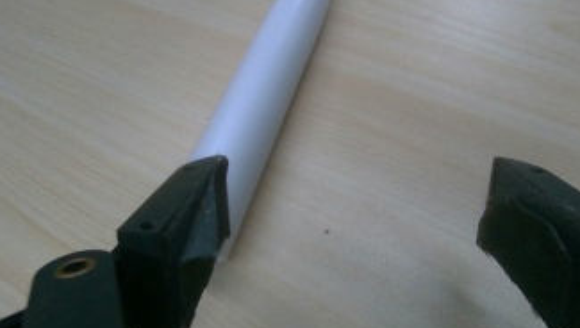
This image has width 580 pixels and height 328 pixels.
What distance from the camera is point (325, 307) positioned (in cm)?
12.8

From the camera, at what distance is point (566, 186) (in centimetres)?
7.3

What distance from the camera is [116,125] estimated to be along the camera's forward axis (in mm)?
179

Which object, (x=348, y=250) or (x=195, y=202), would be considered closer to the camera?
(x=195, y=202)

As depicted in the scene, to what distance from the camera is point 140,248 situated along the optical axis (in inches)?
2.59

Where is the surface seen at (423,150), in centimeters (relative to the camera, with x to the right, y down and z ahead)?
(5.4, -0.5, 15.1)

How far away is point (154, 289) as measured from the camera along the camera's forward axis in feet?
0.22

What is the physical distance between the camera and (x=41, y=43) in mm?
214

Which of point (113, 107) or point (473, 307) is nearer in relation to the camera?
point (473, 307)

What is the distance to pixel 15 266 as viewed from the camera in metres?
0.15

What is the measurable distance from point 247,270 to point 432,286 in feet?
0.21

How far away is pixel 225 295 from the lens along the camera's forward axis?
0.14 m

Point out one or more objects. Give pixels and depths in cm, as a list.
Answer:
- toothbrush [268,91]: 15.9 cm

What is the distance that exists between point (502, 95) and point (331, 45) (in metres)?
0.08

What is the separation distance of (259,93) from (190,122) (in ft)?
0.12

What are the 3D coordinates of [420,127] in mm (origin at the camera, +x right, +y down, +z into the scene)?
(54, -15, 156)

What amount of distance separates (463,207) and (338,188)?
0.152 ft

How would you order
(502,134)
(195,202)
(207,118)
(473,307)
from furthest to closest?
(207,118)
(502,134)
(473,307)
(195,202)
